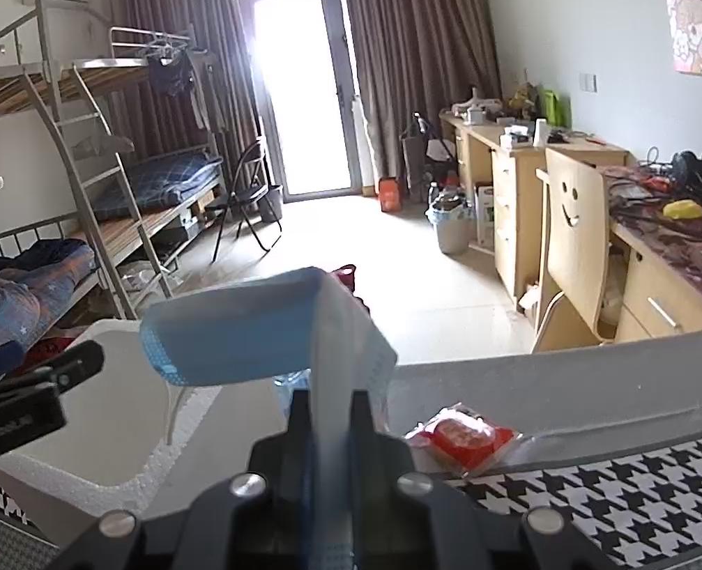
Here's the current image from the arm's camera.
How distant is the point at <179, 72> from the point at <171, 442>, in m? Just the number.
2.94

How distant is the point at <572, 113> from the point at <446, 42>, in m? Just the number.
1.61

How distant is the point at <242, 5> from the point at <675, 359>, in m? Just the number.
3.96

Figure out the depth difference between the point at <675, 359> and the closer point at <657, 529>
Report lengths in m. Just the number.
0.17

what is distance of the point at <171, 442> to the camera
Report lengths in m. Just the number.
0.20

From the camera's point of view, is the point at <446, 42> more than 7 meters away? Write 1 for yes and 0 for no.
0

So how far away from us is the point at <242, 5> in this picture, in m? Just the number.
3.11

